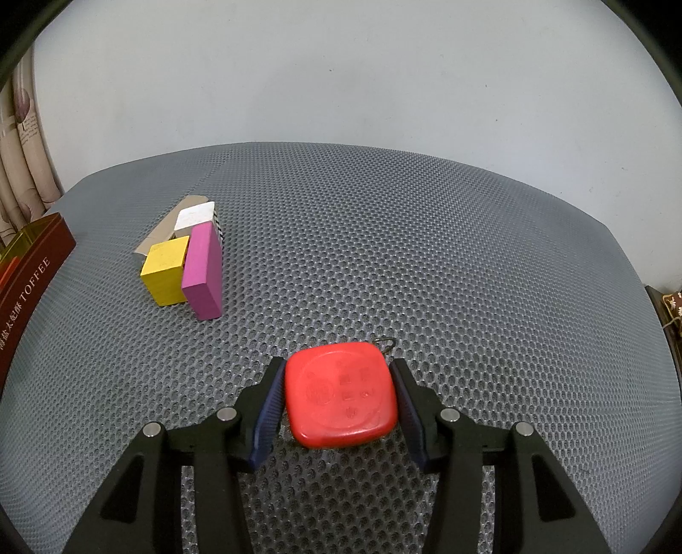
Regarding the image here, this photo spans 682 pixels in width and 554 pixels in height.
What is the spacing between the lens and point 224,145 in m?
0.325

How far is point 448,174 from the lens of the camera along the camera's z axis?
0.895ft

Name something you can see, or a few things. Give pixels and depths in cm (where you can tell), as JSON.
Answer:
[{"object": "grey mesh mat", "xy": [426, 255]}, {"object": "red rounded-square case", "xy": [341, 396], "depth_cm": 9.8}, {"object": "beige bar", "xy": [169, 232]}]

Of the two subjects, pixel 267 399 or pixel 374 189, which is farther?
pixel 374 189

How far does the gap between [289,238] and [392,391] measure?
0.444 ft

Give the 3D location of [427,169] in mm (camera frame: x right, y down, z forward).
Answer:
(104, -143, 274)

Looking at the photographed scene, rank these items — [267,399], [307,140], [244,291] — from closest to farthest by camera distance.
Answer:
[267,399] < [244,291] < [307,140]

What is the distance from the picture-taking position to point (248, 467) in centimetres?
6.1

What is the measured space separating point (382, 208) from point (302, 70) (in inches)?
8.91

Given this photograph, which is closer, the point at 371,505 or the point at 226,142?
the point at 371,505

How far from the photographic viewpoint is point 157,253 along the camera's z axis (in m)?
0.130

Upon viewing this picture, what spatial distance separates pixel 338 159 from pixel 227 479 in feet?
1.017

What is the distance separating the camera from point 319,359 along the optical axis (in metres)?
0.108

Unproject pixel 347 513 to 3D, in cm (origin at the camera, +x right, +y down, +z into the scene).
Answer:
(0.3, 9.9, 8.5)

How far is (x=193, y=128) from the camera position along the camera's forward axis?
1.023ft

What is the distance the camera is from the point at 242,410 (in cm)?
7.8

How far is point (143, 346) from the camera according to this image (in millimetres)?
131

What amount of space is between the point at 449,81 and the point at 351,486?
15.43 inches
